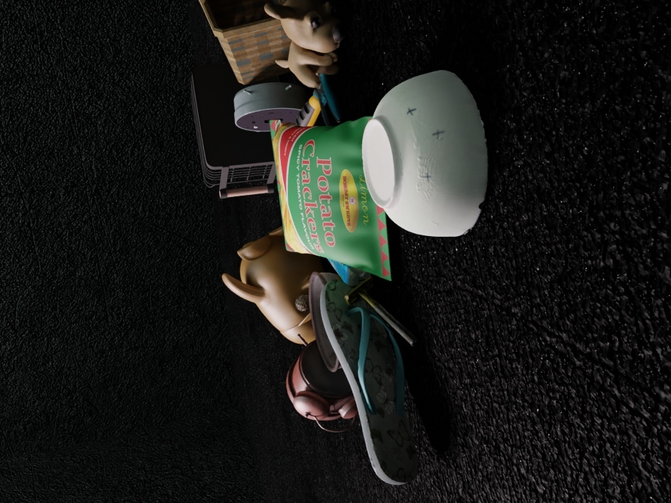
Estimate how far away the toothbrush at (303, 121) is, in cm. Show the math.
Opposite edges: (272, 143), (321, 96)
Actual size across the view ≈ 10.9 cm
Size in the image = √((321 - 272)² + (143 - 96)²) = 68 px
Focal length ≈ 640 px
Depth = focal length × actual size / size in the image = 640 × 10.9 / 68 = 102.6 cm
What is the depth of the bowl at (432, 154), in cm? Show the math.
Opposite edges: (432, 71), (432, 236)
Actual size across the view ≈ 15.2 cm
Size in the image = 236 - 71 = 165 px
Depth = focal length × actual size / size in the image = 640 × 15.2 / 165 = 59.0 cm
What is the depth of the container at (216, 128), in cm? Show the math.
Opposite edges: (220, 64), (241, 196)
Actual size across the view ≈ 26.1 cm
Size in the image = √((241 - 220)² + (196 - 64)²) = 134 px
Depth = focal length × actual size / size in the image = 640 × 26.1 / 134 = 124.7 cm
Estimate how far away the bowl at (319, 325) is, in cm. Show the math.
Opposite edges: (331, 272), (327, 369)
Actual size across the view ≈ 14.0 cm
Size in the image = √((331 - 327)² + (369 - 272)²) = 97 px
Depth = focal length × actual size / size in the image = 640 × 14.0 / 97 = 92.4 cm
